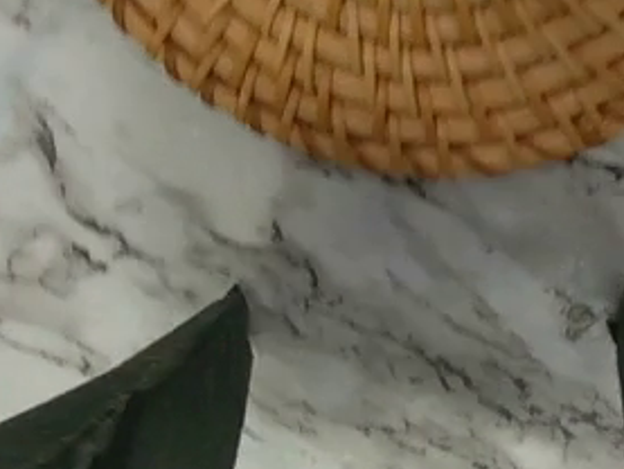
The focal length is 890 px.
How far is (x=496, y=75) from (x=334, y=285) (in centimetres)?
4.8

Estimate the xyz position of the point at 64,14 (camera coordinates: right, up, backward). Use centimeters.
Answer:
(-3.6, 3.2, -13.6)

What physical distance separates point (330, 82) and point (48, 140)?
0.049m

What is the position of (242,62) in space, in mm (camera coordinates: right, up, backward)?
(-9, 24, -127)

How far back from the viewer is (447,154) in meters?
0.129

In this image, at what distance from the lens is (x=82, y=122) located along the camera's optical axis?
5.71 inches

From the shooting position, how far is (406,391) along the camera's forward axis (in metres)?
0.161

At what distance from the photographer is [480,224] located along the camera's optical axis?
14.1cm

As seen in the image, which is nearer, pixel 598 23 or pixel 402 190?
pixel 598 23

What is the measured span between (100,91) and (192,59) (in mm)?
19

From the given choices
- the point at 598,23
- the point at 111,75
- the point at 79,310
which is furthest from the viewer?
the point at 79,310

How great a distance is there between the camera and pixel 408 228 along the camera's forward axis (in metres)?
0.144

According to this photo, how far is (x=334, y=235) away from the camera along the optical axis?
147mm

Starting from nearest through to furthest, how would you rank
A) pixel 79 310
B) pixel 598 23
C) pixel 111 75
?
pixel 598 23 < pixel 111 75 < pixel 79 310

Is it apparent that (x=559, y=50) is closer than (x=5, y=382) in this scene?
Yes

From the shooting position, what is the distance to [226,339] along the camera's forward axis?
0.141m

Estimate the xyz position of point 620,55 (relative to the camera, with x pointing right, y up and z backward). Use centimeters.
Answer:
(4.3, 2.5, -11.7)

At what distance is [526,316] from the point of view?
0.148 m

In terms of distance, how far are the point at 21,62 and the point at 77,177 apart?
0.065ft

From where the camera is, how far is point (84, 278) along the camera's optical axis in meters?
0.161

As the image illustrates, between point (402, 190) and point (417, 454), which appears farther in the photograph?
point (417, 454)

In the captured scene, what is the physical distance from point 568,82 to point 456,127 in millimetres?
18

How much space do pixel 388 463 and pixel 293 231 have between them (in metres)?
0.053
